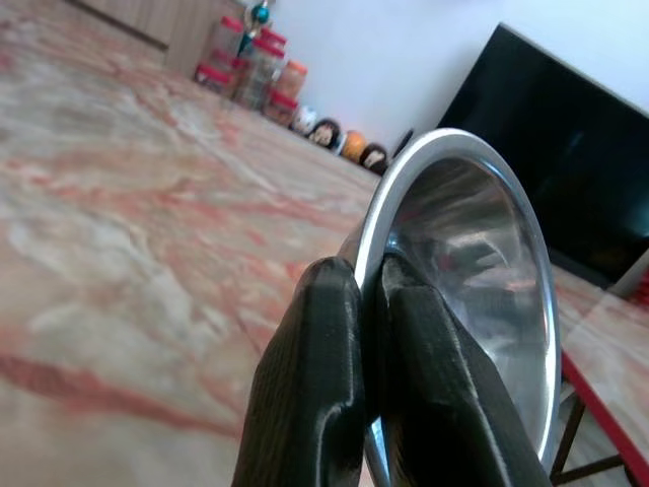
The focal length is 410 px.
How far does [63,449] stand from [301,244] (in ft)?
0.99

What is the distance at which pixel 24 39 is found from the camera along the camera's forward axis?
1.840 ft

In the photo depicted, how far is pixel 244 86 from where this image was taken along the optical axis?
4.193 ft

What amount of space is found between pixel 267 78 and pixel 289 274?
1.07 metres

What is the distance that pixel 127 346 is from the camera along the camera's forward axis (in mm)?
214

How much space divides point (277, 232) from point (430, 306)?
0.37 m

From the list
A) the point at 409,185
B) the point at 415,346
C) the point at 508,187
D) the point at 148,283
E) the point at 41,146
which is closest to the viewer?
the point at 415,346

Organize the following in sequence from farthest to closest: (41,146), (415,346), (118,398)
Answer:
(41,146), (118,398), (415,346)

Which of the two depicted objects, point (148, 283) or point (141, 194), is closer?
point (148, 283)

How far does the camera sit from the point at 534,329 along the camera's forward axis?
163 millimetres

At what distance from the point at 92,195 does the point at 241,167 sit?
0.828 ft

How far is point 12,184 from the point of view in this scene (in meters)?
0.28

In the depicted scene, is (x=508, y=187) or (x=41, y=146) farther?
(x=41, y=146)

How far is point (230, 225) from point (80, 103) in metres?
0.24

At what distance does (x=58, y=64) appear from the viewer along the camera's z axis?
53.6 cm

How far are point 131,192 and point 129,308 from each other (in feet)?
0.50

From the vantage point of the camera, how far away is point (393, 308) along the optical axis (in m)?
0.07

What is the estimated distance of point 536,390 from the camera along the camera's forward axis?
15.5 centimetres

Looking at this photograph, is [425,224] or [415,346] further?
[425,224]

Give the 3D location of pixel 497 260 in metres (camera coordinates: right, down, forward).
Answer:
(0.067, 0.007, 0.163)

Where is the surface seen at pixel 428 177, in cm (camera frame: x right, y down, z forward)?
(3.1, -2.0, 12.8)

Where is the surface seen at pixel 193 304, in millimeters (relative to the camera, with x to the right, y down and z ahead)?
(-88, 40, 269)

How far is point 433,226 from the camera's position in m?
0.15
